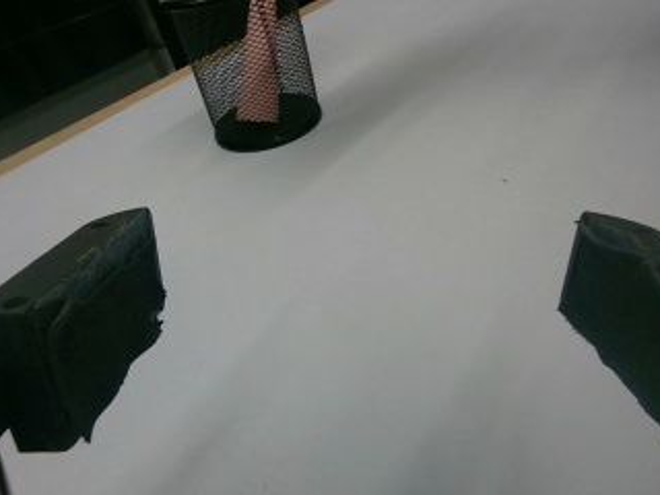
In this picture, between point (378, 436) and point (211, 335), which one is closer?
point (378, 436)

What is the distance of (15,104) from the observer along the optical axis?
1495 millimetres

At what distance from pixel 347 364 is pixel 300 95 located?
204mm

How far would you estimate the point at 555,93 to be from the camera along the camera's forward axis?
30.1 centimetres

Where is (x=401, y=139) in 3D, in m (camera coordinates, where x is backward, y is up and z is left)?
(-0.293, 0.071, -0.047)

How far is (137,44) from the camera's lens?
1.758 m

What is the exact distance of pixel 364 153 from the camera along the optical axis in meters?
0.287

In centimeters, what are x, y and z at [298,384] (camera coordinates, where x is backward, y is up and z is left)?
(-16.7, -5.1, 1.2)

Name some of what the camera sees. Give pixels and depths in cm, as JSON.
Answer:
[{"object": "cup", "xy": [254, 71], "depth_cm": 28.4}]

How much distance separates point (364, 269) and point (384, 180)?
7.3 centimetres

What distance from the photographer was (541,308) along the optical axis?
0.173 meters

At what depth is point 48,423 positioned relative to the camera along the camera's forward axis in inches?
2.66

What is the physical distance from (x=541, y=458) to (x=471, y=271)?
0.082 meters

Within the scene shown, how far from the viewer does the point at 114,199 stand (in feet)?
1.000

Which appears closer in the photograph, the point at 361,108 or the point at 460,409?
the point at 460,409

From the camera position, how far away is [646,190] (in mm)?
213

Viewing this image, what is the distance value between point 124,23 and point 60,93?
0.374 metres

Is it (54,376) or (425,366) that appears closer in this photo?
(54,376)
